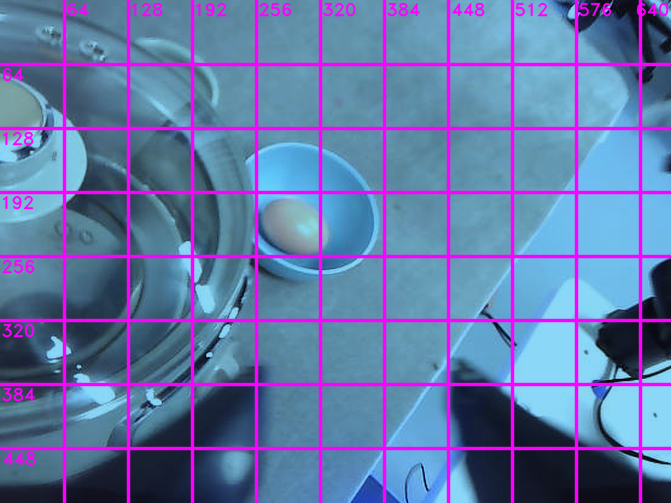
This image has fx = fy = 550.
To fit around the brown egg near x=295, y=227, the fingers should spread 6 cm.
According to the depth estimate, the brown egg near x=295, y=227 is 44 cm from the camera.
